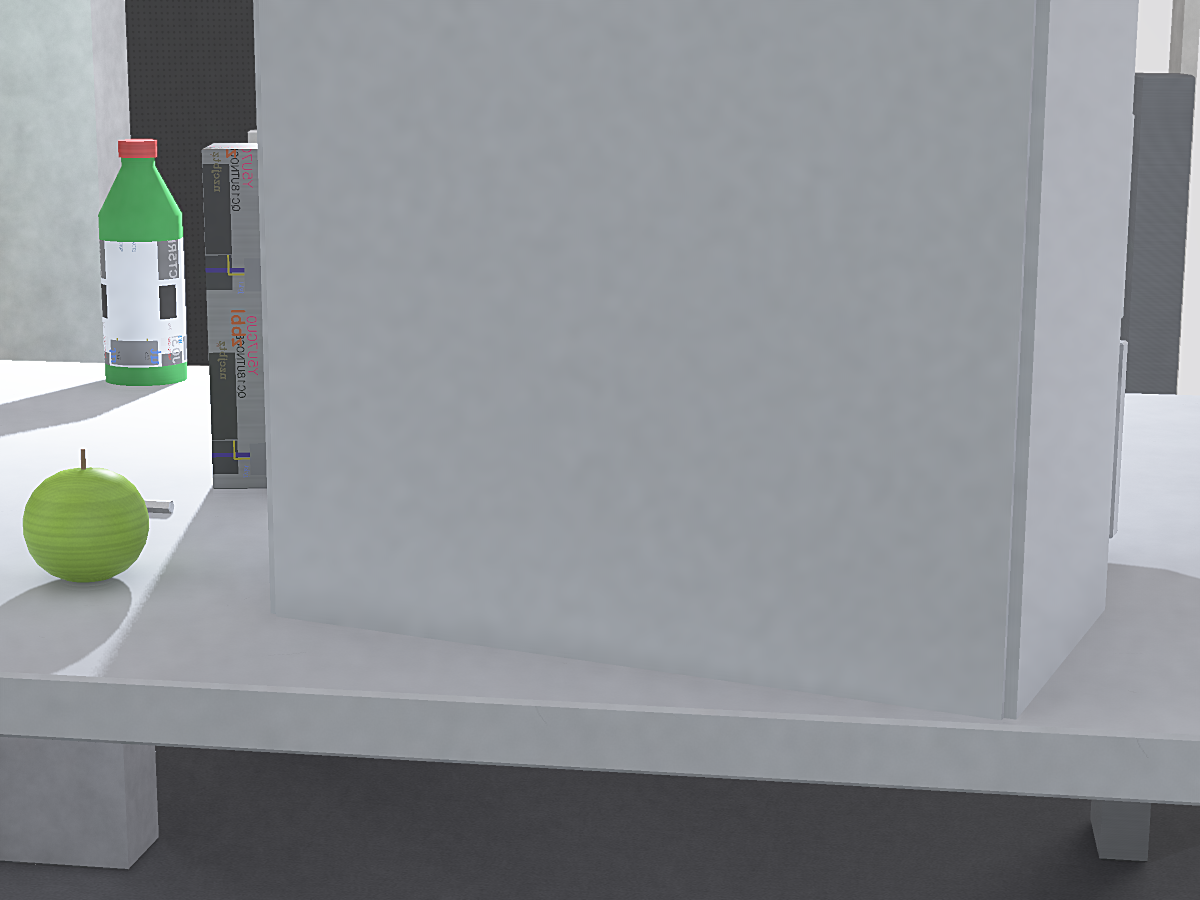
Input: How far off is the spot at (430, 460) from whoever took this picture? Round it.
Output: 0.9 metres
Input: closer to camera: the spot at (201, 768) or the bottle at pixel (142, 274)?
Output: the bottle at pixel (142, 274)
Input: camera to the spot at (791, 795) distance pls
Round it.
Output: 3.1 metres
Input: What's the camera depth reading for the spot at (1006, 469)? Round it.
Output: 0.8 metres
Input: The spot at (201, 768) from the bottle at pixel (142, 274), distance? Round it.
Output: 1.8 metres
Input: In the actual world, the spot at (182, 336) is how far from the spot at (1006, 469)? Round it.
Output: 1.0 metres
